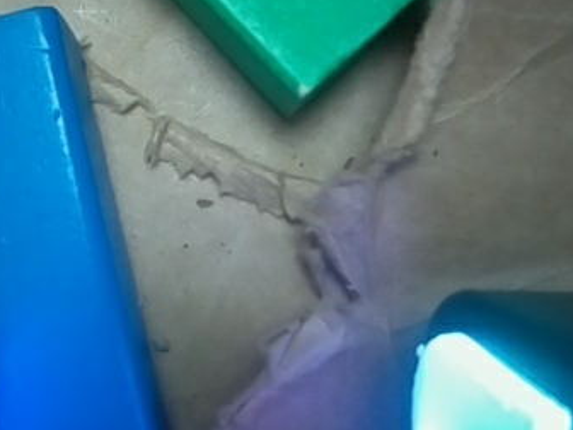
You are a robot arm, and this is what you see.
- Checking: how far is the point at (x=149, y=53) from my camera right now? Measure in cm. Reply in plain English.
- The point at (x=149, y=53) appears at a camera distance of 8cm.
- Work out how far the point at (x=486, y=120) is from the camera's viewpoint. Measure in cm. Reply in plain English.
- Seen from the camera, the point at (x=486, y=120) lies at a depth of 7cm.
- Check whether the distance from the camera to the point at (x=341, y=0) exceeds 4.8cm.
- yes
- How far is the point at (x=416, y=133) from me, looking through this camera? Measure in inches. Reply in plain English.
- The z-distance from the camera to the point at (x=416, y=133) is 3in.
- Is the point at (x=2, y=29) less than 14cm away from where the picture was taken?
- yes
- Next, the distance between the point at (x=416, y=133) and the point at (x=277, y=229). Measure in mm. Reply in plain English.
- The distance separating the point at (x=416, y=133) and the point at (x=277, y=229) is roughly 23mm.
